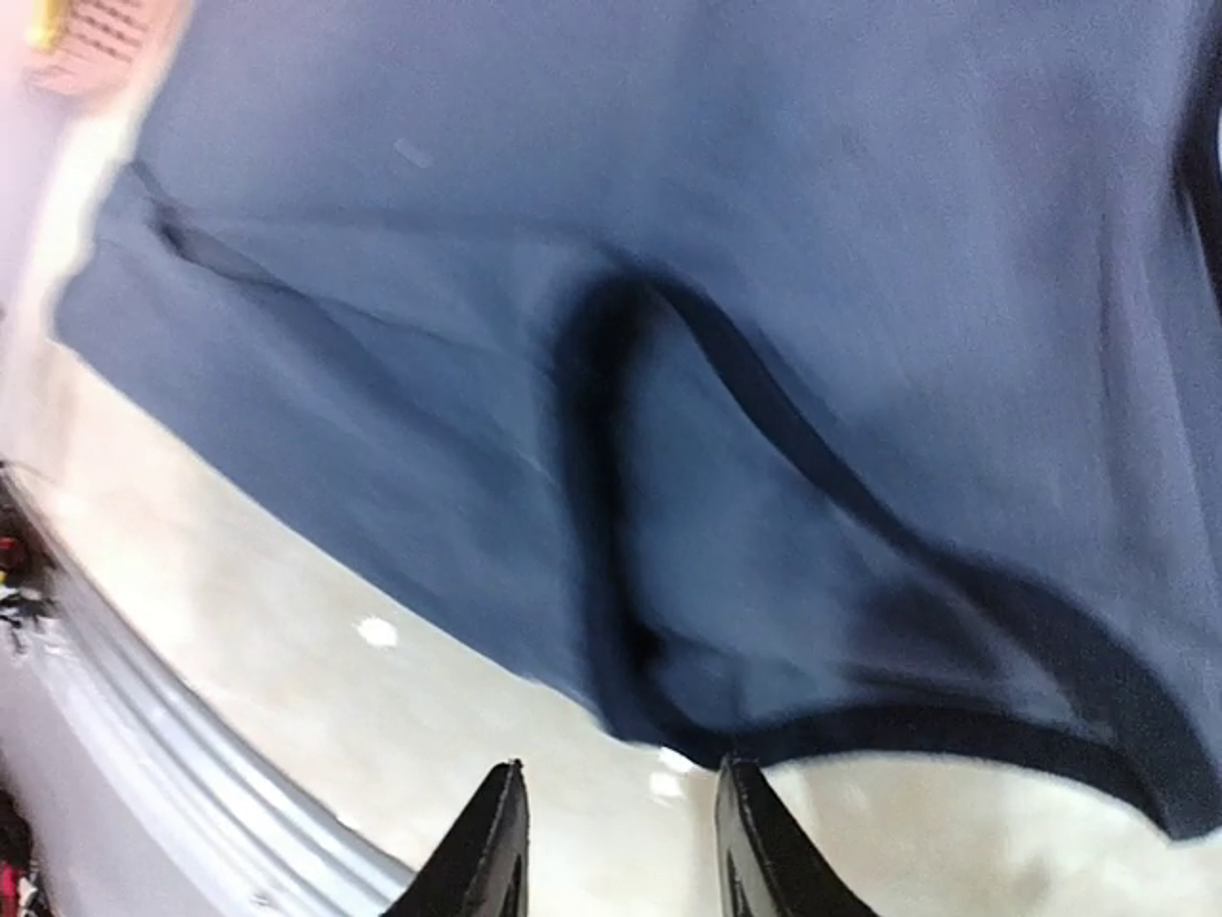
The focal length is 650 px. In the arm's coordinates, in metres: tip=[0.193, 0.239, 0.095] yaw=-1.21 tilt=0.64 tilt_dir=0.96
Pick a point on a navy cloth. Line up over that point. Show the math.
Navy cloth: pixel (745, 362)
Spot straight below the gripper: (741, 669)
Error right in the picture ≈ 0.004 m
Error up in the picture ≈ 0.085 m
Picture right, in the arm's axes = (cos(yaw), sin(yaw)) = (cos(-1.21), sin(-1.21)) = (0.353, -0.936)
Picture up, in the arm's axes = (-sin(yaw), cos(yaw)) = (0.936, 0.353)
Move = error right × picture right + error up × picture up = 0.004 × (0.353, -0.936) + 0.085 × (0.936, 0.353) = (0.081, 0.026) m
Target = tip + move = (0.193, 0.239) + (0.081, 0.026) = (0.274, 0.265) m
Distance to move = √(0.081² + 0.026²) = 0.085 m
Lined up before moving (within 0.02 m)? 0.085 ≥ 0.02, so no
